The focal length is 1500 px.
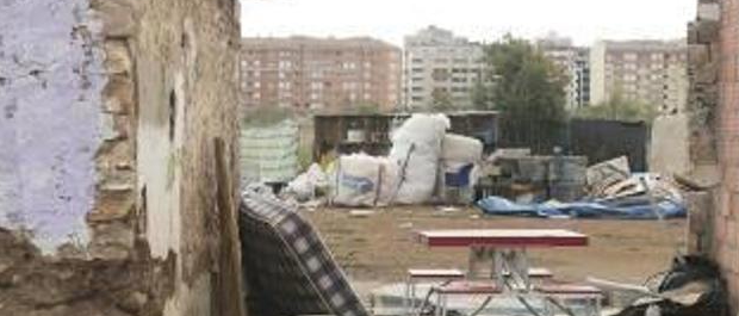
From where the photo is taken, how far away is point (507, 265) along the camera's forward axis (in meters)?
10.2

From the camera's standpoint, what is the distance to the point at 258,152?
130ft

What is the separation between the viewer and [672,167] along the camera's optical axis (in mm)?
27098

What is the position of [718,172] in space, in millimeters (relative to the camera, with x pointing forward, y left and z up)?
(11487, -2686, -110)

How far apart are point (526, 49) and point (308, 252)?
4140cm

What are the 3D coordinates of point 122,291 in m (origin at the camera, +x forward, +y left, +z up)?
(7.51, 1.22, -0.66)

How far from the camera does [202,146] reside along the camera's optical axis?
1021 cm

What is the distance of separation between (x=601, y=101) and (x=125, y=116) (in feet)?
218

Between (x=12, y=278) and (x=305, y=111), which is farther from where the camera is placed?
(x=305, y=111)

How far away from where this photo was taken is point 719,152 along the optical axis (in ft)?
37.5

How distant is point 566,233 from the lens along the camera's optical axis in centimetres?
1031

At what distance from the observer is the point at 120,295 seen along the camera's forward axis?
7.51m

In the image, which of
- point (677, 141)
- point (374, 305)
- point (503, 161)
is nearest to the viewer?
point (374, 305)

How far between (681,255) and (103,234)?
6087 millimetres

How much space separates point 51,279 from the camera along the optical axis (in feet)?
24.4

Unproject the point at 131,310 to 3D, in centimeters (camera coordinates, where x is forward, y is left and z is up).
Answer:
(754, 118, -76)

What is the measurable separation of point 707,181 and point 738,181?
2.26 feet

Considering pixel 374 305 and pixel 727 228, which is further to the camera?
pixel 374 305

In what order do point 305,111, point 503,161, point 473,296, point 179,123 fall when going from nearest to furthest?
point 179,123
point 473,296
point 503,161
point 305,111

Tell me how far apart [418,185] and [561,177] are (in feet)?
9.82

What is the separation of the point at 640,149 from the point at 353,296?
26.7m

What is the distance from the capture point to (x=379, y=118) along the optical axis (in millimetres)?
37494

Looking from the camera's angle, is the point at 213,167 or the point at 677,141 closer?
the point at 213,167
